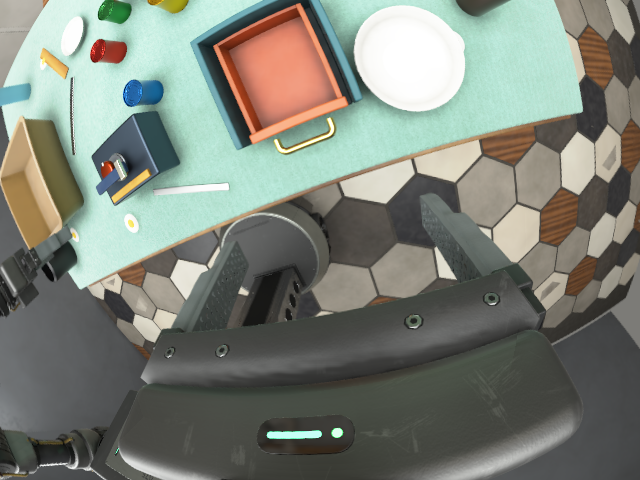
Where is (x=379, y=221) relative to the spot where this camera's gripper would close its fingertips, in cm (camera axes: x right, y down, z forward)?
(30.1, -9.1, 117.0)

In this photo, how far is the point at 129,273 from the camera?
1.68 m

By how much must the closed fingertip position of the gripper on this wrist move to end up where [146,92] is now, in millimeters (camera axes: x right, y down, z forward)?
(-325, -267, 201)

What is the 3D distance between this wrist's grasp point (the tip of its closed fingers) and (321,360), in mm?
103

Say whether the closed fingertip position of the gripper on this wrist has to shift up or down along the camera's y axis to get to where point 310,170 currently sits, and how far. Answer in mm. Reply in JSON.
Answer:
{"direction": "up", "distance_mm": 122}

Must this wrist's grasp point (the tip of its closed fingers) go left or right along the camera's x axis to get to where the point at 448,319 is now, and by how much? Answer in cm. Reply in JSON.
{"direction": "right", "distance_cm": 2.4}

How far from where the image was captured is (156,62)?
37.1cm

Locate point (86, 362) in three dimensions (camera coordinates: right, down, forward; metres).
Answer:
(-2.213, 1.161, 1.578)

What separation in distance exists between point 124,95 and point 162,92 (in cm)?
8.1

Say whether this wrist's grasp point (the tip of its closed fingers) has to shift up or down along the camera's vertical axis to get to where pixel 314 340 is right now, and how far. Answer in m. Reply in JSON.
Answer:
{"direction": "down", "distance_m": 0.029}

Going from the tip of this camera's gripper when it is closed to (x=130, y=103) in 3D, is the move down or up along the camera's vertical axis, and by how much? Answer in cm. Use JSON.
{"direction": "up", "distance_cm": 25.1}

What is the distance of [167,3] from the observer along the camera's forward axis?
0.27 m

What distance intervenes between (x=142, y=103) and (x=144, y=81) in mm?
43

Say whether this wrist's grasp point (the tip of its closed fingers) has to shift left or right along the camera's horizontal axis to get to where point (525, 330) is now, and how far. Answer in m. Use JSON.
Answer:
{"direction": "right", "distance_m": 0.042}

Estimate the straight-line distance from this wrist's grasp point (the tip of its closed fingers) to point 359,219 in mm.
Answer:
1195

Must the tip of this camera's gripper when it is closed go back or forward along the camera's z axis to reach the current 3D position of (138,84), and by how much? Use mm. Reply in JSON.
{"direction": "forward", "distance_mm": 183}

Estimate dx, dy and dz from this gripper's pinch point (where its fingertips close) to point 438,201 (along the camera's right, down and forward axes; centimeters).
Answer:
(5.7, -1.6, -2.7)

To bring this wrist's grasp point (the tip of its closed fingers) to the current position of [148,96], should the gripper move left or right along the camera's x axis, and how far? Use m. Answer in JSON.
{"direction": "left", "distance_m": 0.327}

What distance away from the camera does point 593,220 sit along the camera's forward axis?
1.14 metres

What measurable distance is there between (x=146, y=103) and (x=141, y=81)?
49 millimetres
